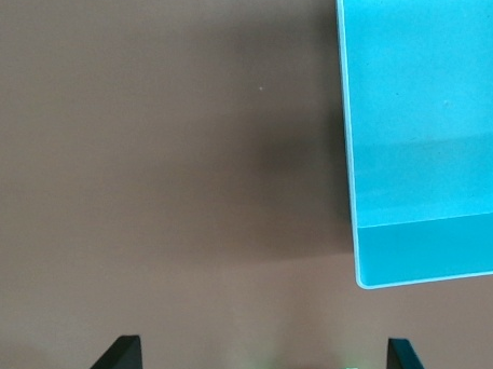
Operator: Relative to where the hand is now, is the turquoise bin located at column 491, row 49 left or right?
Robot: right
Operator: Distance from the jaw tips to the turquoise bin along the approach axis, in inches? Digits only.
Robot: 10.9
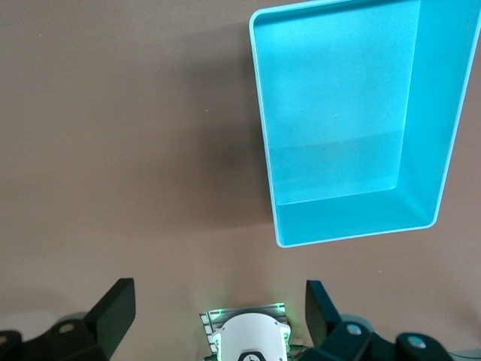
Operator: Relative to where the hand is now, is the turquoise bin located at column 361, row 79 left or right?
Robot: right
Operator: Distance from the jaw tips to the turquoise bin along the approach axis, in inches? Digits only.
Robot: 10.9
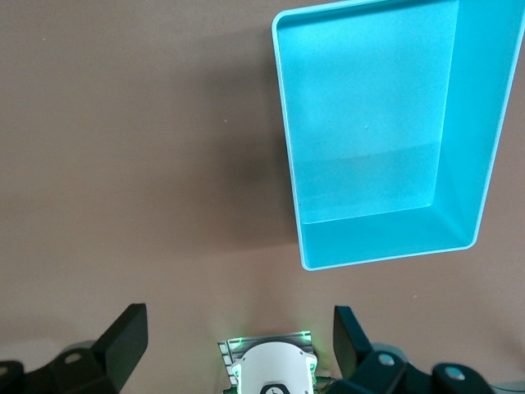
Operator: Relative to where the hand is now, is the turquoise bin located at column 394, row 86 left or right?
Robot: right
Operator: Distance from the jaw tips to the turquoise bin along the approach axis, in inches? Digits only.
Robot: 10.9
